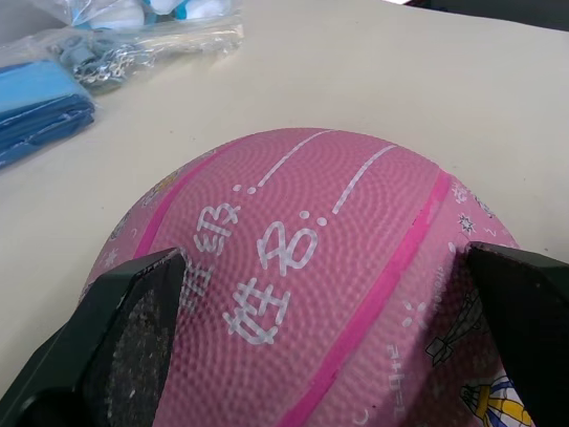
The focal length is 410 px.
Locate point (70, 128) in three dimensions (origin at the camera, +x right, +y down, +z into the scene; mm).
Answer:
(-210, -83, 407)

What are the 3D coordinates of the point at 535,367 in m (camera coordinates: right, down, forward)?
(0.045, 0.028, 0.073)

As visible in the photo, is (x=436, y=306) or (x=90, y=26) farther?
(x=90, y=26)

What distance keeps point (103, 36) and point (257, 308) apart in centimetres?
52.3

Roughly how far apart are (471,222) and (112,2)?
56.6cm

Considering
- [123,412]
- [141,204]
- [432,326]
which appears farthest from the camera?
[141,204]

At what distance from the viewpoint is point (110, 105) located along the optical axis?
0.45 meters

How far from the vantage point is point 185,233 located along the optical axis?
10.6cm

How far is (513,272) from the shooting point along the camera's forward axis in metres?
0.08

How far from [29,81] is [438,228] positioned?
43.3 cm

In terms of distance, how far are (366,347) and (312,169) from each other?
47mm

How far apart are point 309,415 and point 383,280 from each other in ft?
0.10

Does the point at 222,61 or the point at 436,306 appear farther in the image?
the point at 222,61

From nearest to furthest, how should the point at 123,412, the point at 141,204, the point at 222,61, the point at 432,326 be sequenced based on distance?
the point at 123,412, the point at 432,326, the point at 141,204, the point at 222,61

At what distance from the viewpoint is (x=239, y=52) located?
1.666ft

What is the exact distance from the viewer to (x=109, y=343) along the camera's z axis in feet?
0.20

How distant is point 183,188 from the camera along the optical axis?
0.390 feet

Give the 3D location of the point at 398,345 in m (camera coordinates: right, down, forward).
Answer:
(0.023, 0.027, 0.083)

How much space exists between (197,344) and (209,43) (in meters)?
0.48

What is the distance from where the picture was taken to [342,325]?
8.2cm

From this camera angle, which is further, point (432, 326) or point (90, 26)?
point (90, 26)

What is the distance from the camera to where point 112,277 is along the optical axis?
0.246ft

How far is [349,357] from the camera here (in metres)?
0.08
